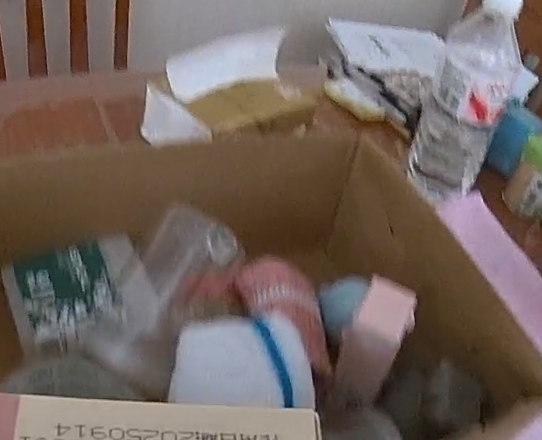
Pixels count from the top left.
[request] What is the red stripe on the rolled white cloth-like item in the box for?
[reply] The stripe is blue, not red.
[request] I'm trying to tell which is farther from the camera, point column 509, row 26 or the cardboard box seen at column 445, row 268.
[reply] point column 509, row 26
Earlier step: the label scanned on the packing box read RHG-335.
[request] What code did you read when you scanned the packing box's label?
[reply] The code on the packing box's label was RHG-335.
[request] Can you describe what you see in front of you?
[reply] I see an open cardboard box holding assorted items, including a white bundle with a blue stripe and a pink carton, with a bottle, papers and other clutter on the wooden table behind it.
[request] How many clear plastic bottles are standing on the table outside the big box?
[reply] There is one clear plastic bottle standing on the table.
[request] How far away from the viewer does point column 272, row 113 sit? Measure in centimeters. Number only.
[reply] 51.3
